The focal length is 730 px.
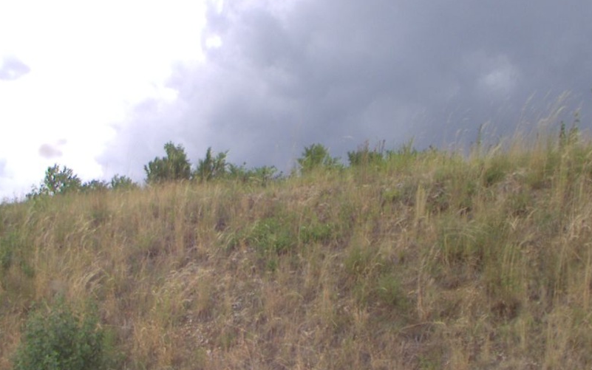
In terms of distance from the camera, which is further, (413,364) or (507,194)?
(507,194)

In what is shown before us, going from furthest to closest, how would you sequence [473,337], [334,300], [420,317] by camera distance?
[334,300], [420,317], [473,337]

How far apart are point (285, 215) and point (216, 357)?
279cm

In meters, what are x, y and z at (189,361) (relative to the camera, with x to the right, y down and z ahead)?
(-1.10, 1.75, 7.29)

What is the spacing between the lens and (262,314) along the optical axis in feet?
25.6

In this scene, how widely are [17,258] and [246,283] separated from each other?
14.5 ft

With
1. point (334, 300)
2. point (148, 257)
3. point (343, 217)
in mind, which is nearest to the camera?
point (334, 300)

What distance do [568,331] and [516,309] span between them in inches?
21.4

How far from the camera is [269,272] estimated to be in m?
8.60

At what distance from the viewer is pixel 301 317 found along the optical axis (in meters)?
7.65

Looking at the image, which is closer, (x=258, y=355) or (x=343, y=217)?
(x=258, y=355)

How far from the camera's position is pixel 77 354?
7.25m

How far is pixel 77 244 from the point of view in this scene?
35.0 ft

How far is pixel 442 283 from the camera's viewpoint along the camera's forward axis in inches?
294

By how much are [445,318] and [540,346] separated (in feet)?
3.11

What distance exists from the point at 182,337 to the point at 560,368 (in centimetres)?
374

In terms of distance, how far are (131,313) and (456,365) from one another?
165 inches

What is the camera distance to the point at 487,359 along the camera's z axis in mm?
6268

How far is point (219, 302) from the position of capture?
8232mm

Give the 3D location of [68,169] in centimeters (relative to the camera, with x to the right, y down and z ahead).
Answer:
(-2110, -148, 6652)

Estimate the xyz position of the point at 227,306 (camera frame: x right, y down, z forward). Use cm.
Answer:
(-78, 132, 813)

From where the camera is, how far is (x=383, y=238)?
28.1ft

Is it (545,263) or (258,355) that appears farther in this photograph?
(545,263)
